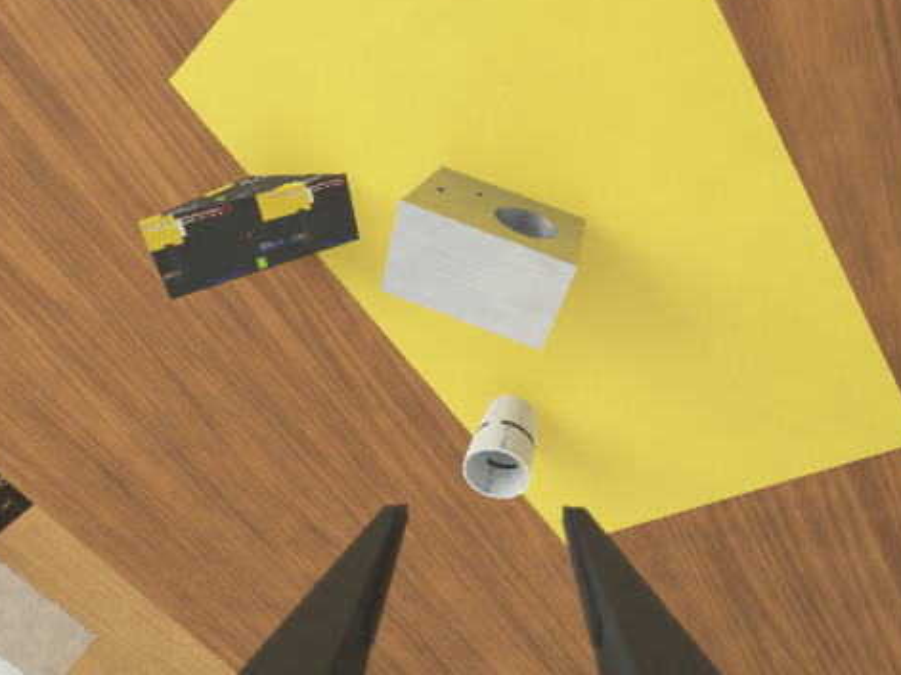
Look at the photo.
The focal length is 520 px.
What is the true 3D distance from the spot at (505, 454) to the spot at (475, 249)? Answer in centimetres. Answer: 19.5 cm
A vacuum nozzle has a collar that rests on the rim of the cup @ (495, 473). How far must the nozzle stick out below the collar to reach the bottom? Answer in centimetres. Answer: 6.0 cm
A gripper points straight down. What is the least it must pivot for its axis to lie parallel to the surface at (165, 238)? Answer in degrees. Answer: 36°
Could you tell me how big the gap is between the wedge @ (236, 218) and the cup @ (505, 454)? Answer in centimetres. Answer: 15.6 cm
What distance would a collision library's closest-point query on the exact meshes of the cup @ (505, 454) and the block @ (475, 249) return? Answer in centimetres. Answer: 9.1 cm
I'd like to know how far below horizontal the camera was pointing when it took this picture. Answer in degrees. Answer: 55°
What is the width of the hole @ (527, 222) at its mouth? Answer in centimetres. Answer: 3.8 cm
